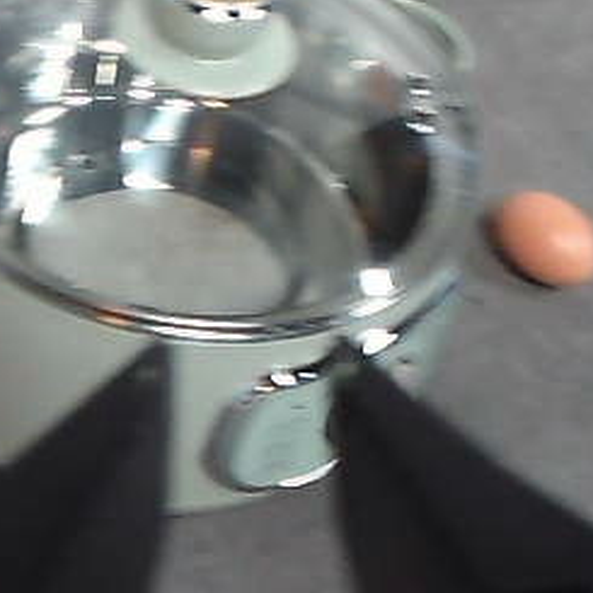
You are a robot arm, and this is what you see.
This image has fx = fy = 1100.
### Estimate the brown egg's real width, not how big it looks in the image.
5.8 cm

